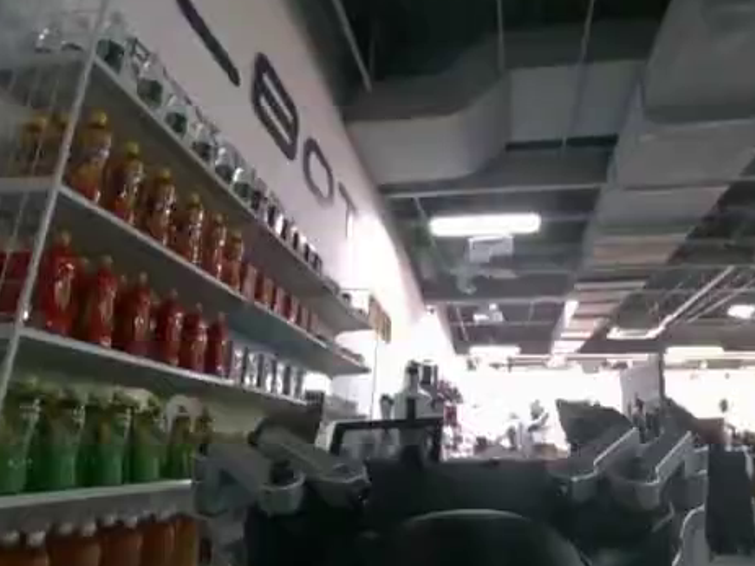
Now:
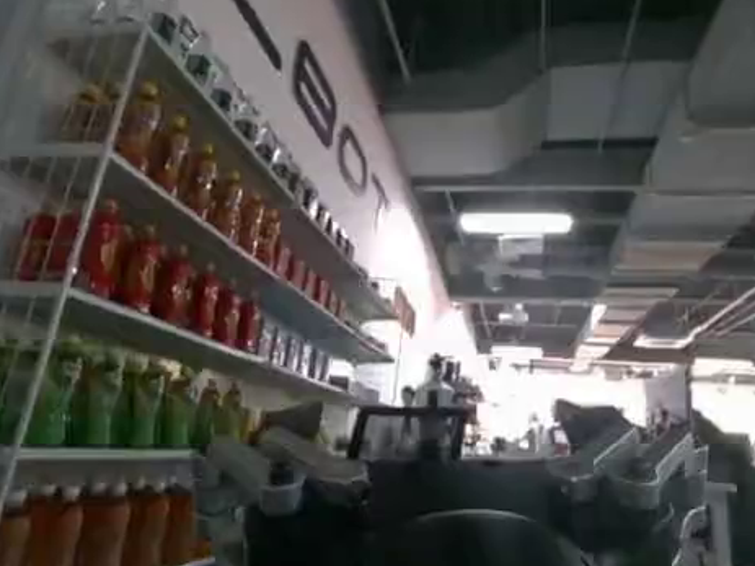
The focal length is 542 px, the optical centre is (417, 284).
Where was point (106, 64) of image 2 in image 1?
[52, 93]
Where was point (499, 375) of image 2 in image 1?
[478, 376]
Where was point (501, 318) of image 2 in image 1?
[476, 319]
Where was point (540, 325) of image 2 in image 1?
[515, 323]
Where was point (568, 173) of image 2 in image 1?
[533, 173]
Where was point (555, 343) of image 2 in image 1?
[531, 340]
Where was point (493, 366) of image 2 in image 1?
[472, 366]
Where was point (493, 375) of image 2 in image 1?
[471, 376]
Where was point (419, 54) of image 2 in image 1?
[379, 61]
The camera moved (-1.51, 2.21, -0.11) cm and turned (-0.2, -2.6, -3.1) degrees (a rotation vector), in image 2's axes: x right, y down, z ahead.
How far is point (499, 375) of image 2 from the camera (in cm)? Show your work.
Match in image 1: (478, 376)
Lens distortion: small
With the camera's turn undone = (478, 376) rotated by (0.2, 2.6, 3.1) degrees = (498, 378)
Disparity in y = 378 - 375 = 3 px, too small to triangulate
Depth by eye ≈ 346.1 cm
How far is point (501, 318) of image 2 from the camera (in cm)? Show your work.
Match in image 1: (476, 319)
Lens distortion: small
With the camera's turn undone = (476, 319) rotated by (0.2, 2.6, 3.1) degrees = (499, 321)
Disparity in y = 321 - 318 = 3 px, too small to triangulate
Depth by eye ≈ 364.5 cm
